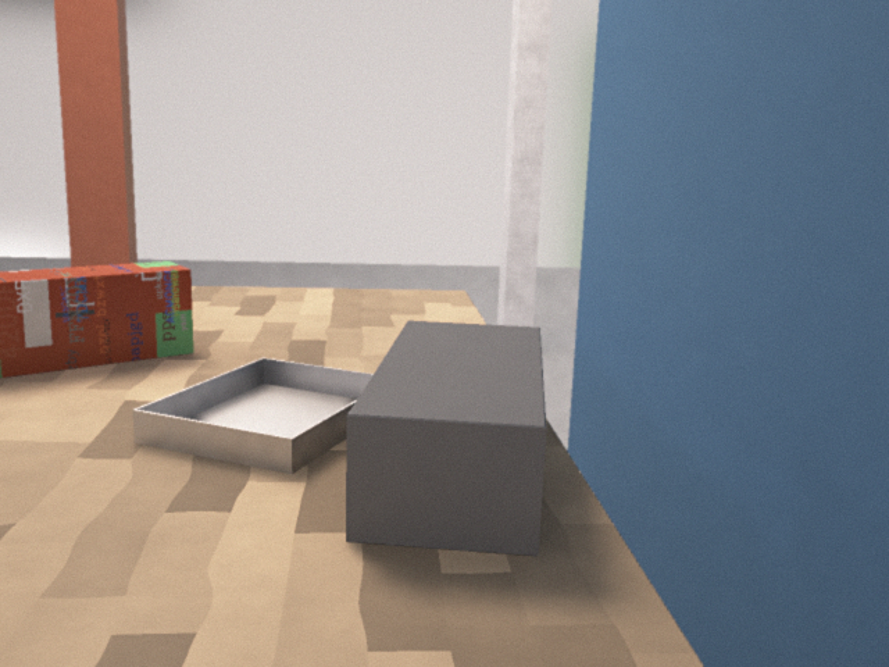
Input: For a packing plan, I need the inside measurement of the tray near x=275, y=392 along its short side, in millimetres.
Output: approximately 111 millimetres
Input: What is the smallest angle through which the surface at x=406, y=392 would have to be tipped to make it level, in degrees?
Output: approximately 0°
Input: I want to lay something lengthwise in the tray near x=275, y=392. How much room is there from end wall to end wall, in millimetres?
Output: approximately 141 millimetres
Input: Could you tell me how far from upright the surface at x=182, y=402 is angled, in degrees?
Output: approximately 0°
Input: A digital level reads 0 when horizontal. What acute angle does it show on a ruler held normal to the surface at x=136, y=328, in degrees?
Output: approximately 0°
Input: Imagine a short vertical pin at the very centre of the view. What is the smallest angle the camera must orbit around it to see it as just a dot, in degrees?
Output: approximately 77°
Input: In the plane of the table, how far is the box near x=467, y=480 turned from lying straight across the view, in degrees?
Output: approximately 85°
